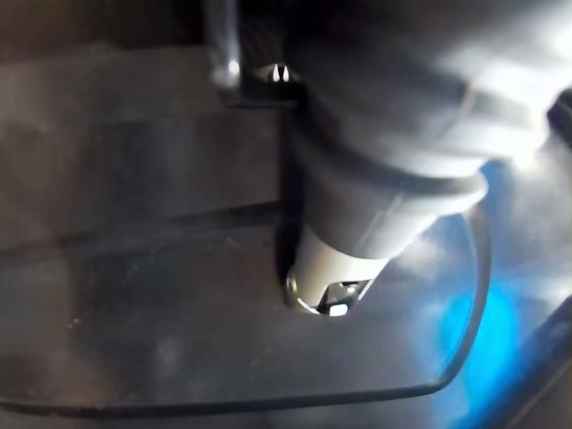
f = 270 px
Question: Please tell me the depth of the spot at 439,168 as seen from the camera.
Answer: 6.5 cm

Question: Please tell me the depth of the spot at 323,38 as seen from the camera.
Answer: 6.0 cm

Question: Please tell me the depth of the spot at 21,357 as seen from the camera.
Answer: 18.4 cm

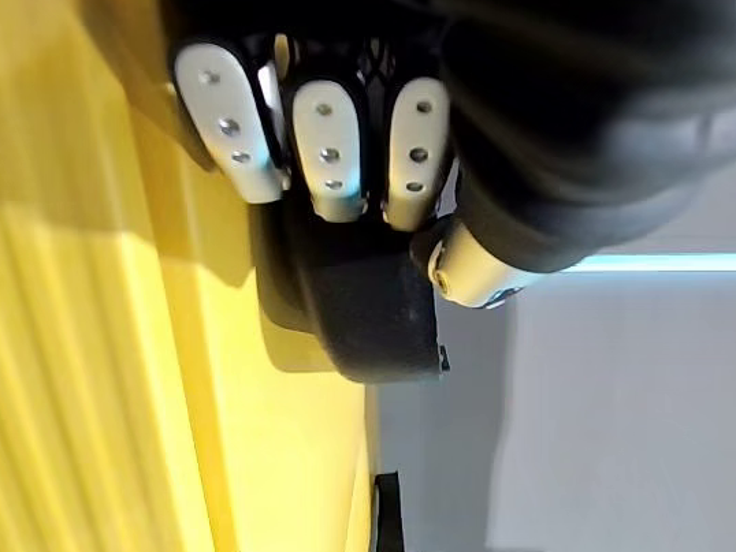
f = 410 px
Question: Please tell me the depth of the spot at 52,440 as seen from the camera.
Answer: 9.6 cm

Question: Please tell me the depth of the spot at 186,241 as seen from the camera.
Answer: 10.6 cm

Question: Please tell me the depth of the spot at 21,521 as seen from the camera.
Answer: 10.2 cm

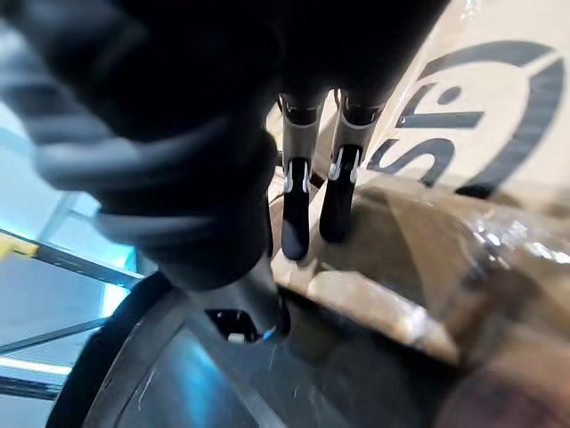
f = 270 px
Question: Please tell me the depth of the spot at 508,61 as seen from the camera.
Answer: 13.7 cm

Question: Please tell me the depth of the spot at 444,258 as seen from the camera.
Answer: 10.5 cm

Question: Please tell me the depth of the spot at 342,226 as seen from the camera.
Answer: 13.8 cm

